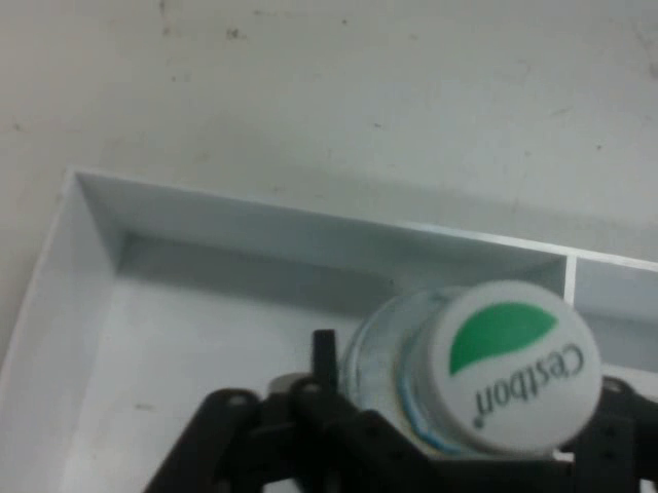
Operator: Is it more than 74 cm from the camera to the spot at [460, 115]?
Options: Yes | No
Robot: No
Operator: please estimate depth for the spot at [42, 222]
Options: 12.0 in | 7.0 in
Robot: 12.0 in
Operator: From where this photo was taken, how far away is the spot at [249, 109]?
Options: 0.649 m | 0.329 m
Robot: 0.329 m
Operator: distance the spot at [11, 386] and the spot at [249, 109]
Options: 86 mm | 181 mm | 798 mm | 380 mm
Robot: 181 mm
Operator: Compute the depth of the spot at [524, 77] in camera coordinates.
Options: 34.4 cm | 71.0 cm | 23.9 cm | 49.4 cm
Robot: 34.4 cm
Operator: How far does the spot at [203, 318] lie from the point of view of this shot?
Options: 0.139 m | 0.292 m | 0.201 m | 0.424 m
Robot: 0.292 m
